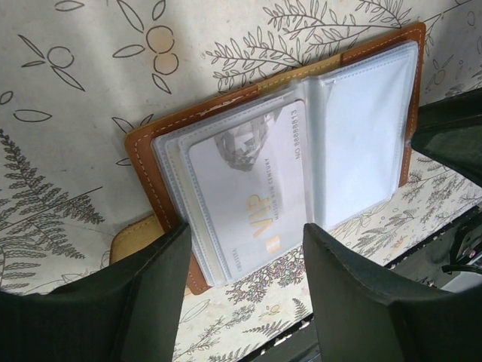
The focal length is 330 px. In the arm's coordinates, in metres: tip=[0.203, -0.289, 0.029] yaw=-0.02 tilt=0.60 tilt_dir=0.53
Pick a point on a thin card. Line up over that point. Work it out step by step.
Thin card: at (245, 161)
Spot straight below the gripper: (240, 216)
Error right in the picture ≈ 0.004 m
Error up in the picture ≈ 0.028 m
Picture right, in the arm's axes = (cos(yaw), sin(yaw)) = (cos(-0.02), sin(-0.02)) = (1.000, -0.020)
Picture up, in the arm's axes = (-sin(yaw), cos(yaw)) = (0.020, 1.000)
Move = error right · picture right + error up · picture up = 0.004 · (1.000, -0.020) + 0.028 · (0.020, 1.000) = (0.005, 0.028) m
New position = tip + move = (0.203, -0.289) + (0.005, 0.028) = (0.208, -0.261) m
Distance to move = √(0.005² + 0.028²) = 0.028 m
Lined up before moving (within 0.02 m)? 0.028 ≥ 0.02, so no
